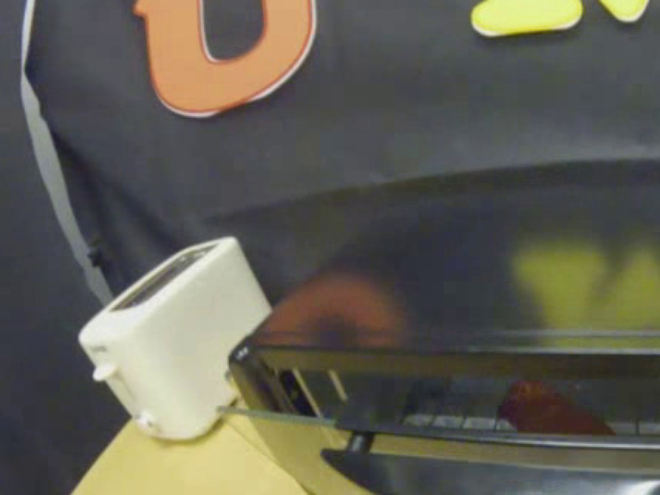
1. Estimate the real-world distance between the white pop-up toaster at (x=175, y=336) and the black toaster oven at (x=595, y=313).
Best guess: 424 mm.
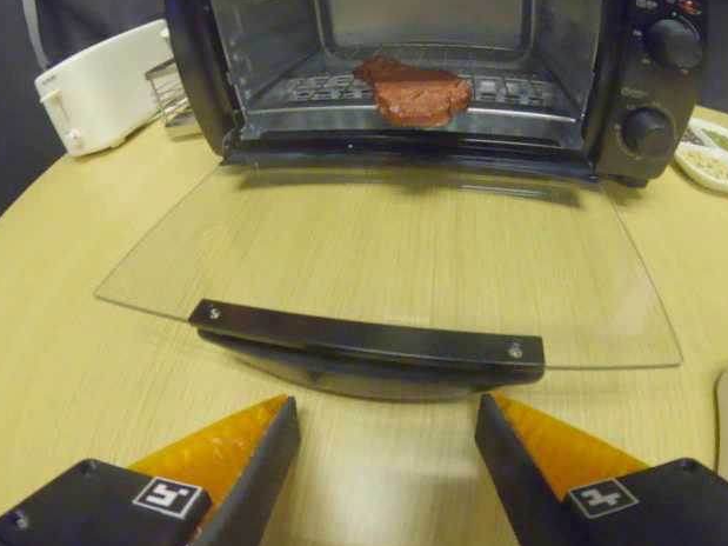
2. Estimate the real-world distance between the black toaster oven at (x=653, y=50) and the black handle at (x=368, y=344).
Best guess: 242 mm.
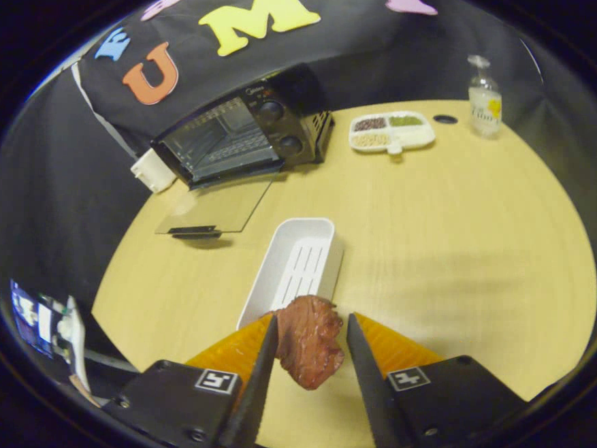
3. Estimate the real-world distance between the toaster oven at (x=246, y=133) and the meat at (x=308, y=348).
Best guess: 611 mm.
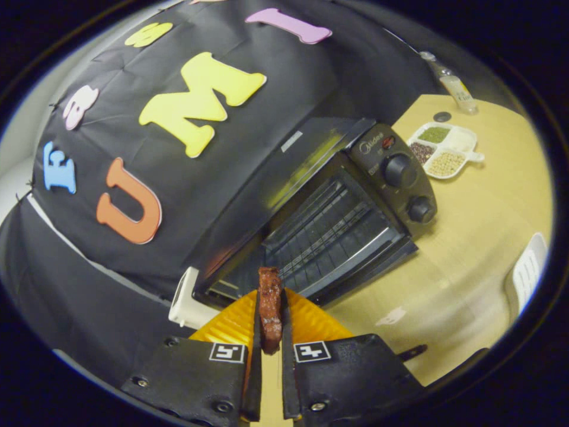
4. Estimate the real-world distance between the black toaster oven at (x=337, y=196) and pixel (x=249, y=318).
Best guess: 343 mm.
